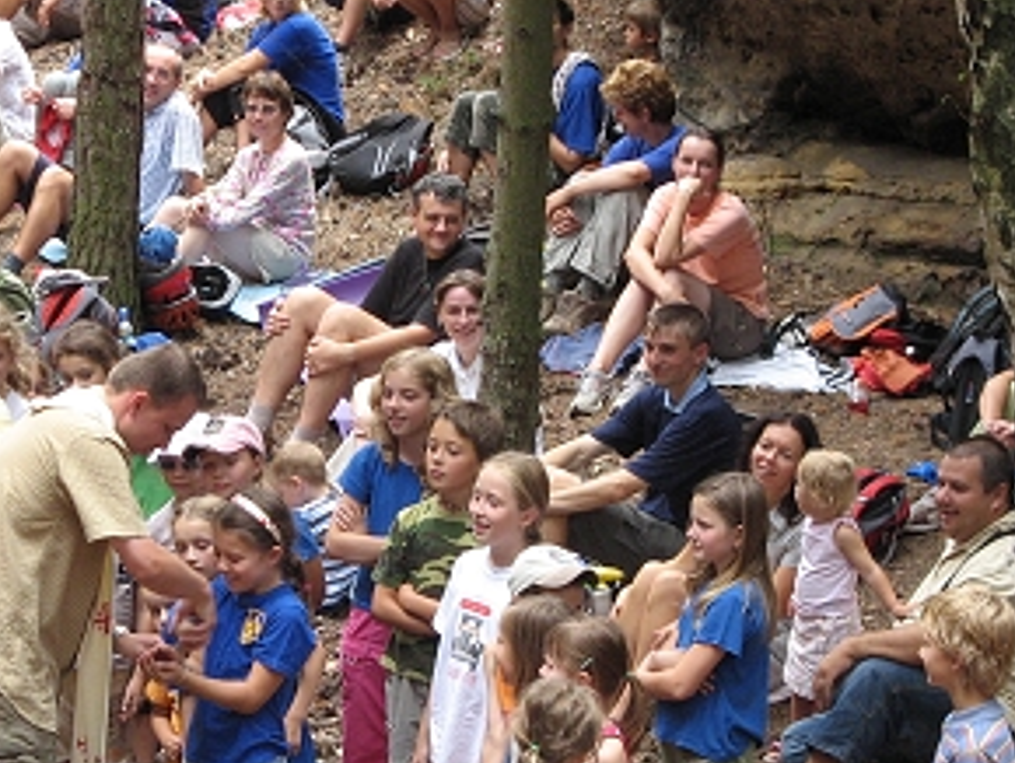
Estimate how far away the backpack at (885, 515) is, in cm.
999.2
